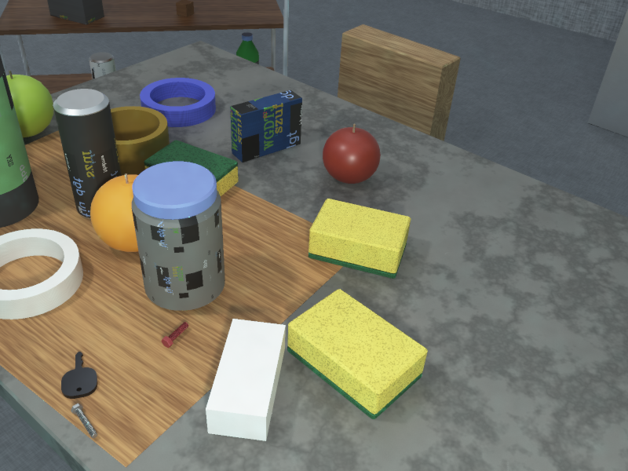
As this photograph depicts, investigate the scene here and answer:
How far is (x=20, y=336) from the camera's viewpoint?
567 millimetres

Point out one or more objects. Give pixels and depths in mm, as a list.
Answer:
- jar (179,235): 538 mm

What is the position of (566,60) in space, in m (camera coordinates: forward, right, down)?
(2.823, 1.112, -0.773)

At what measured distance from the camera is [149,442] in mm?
491

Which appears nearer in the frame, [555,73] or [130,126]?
[130,126]

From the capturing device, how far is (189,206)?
0.527 m

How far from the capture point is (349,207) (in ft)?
2.221

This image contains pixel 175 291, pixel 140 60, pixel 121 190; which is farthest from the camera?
pixel 140 60

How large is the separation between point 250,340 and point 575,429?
0.274 m

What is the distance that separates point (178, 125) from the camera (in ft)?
2.845

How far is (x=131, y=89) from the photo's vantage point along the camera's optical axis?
949 millimetres

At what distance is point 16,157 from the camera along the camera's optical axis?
0.662m

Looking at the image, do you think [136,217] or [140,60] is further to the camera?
[140,60]

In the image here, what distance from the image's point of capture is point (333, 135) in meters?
0.758

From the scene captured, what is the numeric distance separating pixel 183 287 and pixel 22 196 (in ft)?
0.787

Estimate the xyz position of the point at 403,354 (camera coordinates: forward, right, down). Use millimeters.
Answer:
(526, 73, 98)

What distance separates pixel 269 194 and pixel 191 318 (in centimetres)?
21.4

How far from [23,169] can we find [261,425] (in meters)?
0.392
